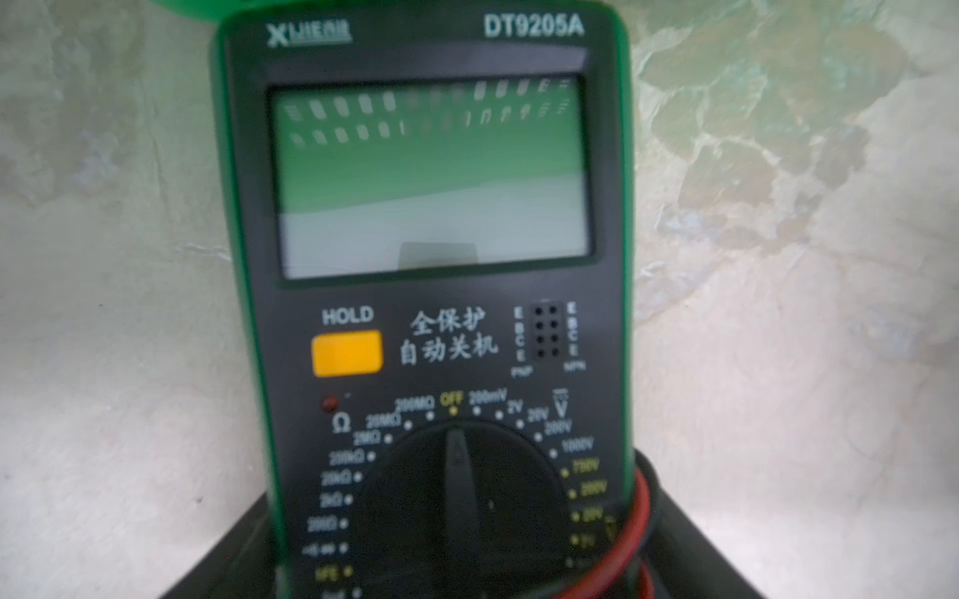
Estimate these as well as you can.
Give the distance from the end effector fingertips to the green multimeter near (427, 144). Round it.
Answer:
roughly 8 centimetres
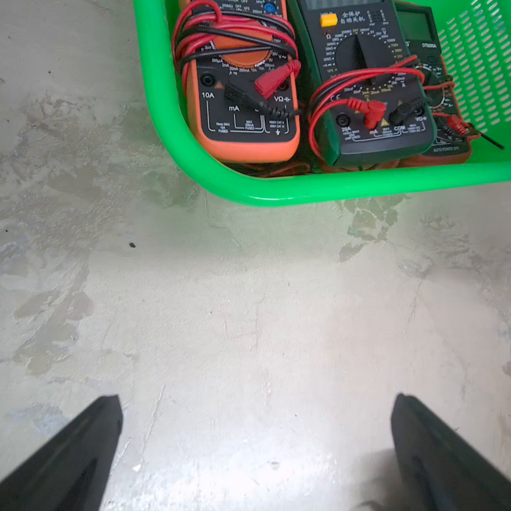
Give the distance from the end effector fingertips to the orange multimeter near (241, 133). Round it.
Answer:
roughly 15 centimetres
